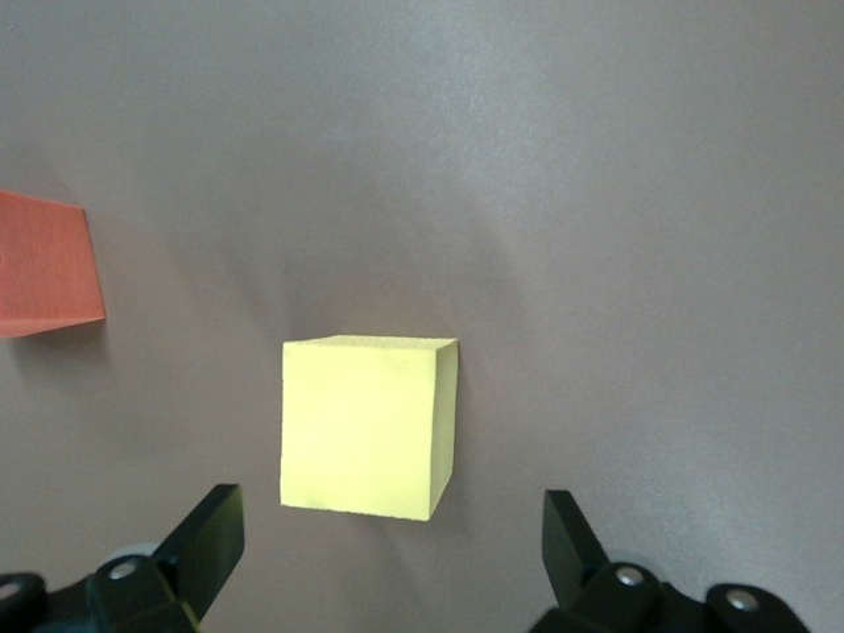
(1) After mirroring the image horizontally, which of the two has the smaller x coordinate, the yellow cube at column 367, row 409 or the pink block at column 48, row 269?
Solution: the yellow cube
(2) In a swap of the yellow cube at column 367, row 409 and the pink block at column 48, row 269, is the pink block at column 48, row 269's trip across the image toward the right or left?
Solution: right
